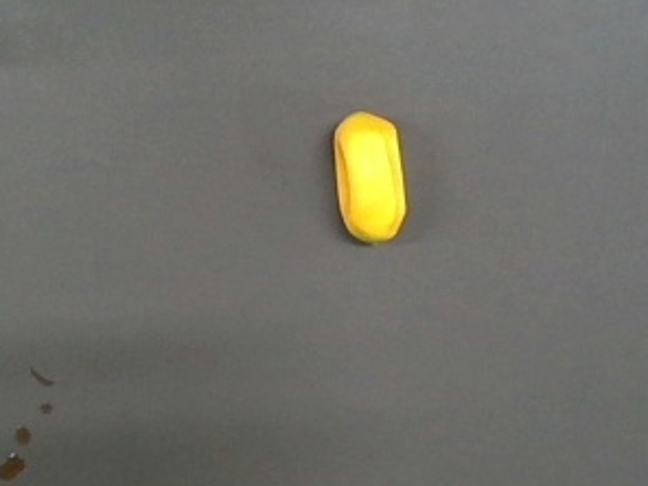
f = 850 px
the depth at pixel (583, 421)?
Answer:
Roughly 604 mm
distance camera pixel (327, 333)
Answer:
Roughly 592 mm
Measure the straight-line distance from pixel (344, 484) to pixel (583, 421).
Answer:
Roughly 179 mm
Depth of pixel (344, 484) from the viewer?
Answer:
Roughly 611 mm
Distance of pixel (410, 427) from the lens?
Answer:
Roughly 604 mm
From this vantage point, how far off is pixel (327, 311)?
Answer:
Roughly 589 mm
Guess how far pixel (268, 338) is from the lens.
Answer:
Roughly 592 mm
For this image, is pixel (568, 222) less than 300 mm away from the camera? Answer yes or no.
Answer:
No
